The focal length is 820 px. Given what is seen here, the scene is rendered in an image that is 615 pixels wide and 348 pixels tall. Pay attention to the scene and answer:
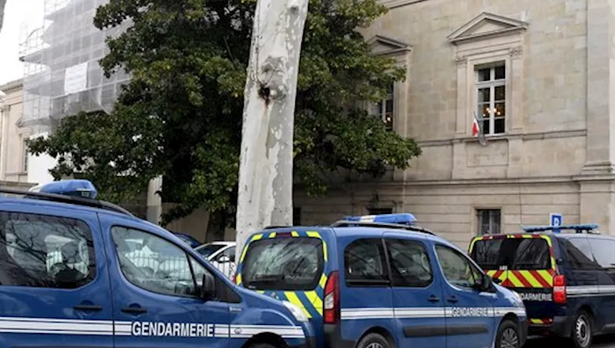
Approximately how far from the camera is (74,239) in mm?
6416

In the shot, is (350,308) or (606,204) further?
(606,204)

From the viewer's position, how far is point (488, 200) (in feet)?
80.0

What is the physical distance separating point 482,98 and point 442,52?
1986 millimetres

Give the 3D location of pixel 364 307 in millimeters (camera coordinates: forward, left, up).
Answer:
(8533, -581, -1368)

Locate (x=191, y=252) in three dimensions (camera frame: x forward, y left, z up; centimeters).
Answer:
(703, 101, -68)

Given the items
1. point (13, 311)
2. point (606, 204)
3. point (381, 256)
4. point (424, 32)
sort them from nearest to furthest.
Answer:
1. point (13, 311)
2. point (381, 256)
3. point (606, 204)
4. point (424, 32)

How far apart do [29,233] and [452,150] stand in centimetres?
2031

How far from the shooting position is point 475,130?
24634mm

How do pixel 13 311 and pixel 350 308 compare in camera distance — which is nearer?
pixel 13 311

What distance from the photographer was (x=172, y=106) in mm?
22935

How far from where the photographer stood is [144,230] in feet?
22.5

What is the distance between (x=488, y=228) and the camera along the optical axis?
81.0ft

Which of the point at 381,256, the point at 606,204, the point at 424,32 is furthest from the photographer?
the point at 424,32

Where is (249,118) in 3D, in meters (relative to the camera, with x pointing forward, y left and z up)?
(12.39, 0.88, 0.84)

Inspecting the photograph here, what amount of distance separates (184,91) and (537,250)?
13.0 m

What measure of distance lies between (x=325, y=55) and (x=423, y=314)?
1532cm

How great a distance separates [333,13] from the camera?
79.2 ft

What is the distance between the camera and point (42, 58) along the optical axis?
37588 millimetres

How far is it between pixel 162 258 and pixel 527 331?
6.53m

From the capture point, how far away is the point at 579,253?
40.6ft

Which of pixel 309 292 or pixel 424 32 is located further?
pixel 424 32

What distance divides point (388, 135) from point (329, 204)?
4913 mm
